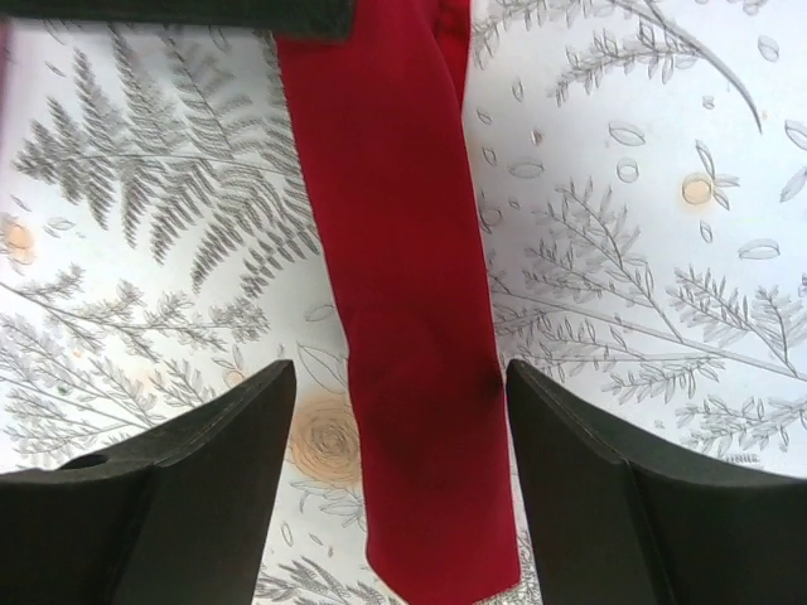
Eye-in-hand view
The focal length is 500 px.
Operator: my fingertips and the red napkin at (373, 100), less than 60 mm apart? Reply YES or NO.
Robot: NO.
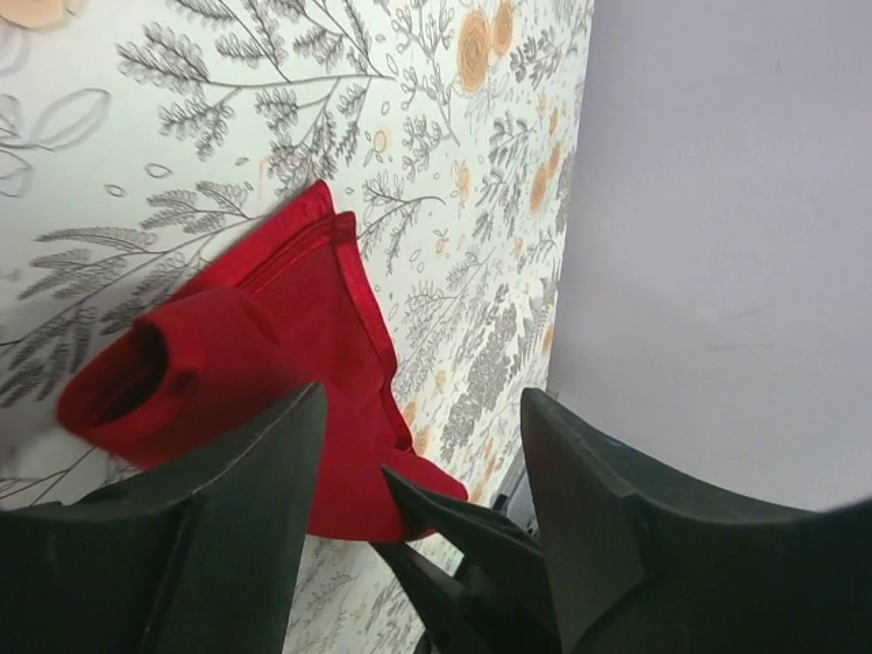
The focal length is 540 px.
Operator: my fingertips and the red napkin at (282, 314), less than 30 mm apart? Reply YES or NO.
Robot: NO.
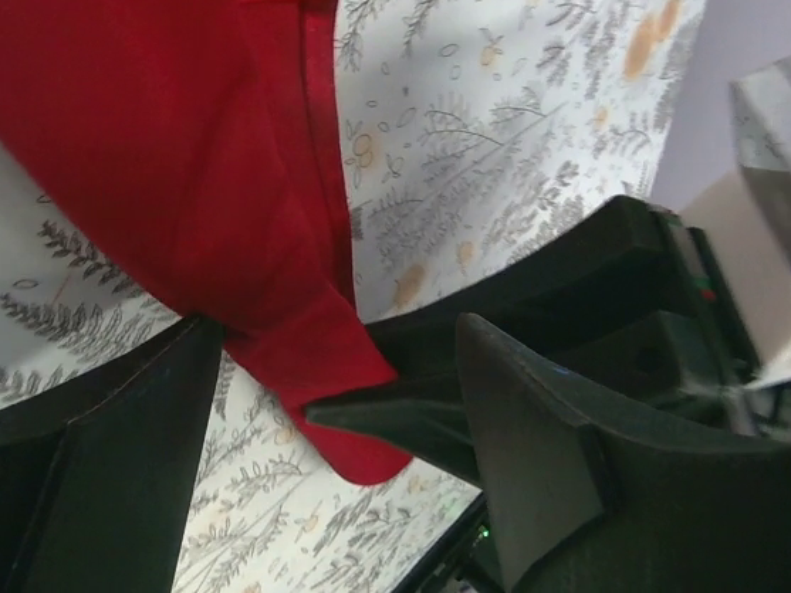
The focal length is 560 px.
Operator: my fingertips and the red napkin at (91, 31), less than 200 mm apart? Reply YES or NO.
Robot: YES.
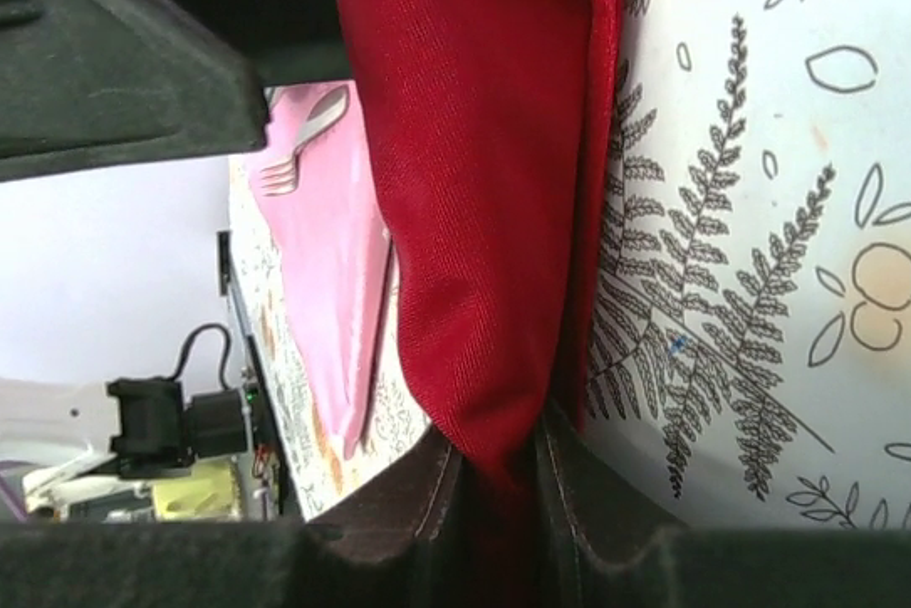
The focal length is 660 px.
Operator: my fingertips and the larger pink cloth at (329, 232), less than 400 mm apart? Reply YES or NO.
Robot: YES.
